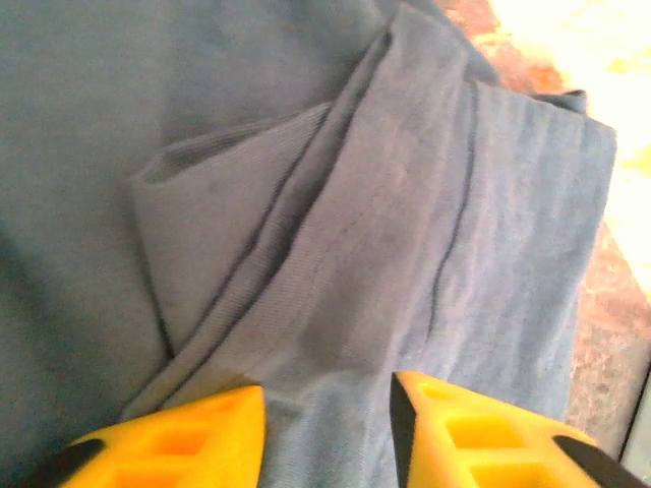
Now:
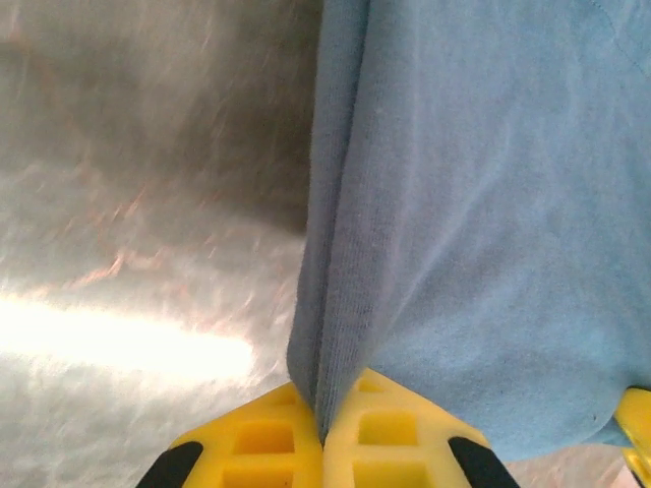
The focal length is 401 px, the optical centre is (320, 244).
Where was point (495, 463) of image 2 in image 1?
on the gripper
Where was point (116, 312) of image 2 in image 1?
out of view
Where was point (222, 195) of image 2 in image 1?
out of view
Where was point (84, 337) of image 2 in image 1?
out of view
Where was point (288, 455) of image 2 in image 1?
on the gripper
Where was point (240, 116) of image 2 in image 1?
out of view
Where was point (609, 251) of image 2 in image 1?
out of view
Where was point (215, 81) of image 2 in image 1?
out of view
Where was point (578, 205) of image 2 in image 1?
out of view
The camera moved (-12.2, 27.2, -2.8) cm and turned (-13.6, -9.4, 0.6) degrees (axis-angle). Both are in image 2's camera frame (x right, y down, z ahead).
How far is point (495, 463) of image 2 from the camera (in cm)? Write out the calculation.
Same point in image 1: it moves with the camera, so can't triangulate
Estimated depth ≈ 5.7 cm
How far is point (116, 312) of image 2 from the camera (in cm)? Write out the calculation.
Same point in image 1: out of view, so can't triangulate
Estimated depth ≈ 13.4 cm
